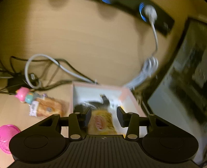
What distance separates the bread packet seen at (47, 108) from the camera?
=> approximately 20.2 centimeters
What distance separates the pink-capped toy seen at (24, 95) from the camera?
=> approximately 20.3 centimeters
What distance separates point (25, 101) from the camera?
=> approximately 20.5 centimeters
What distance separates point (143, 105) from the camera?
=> approximately 36.4 centimeters
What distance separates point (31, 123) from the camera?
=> approximately 18.0 centimeters
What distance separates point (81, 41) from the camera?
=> approximately 26.2 centimeters
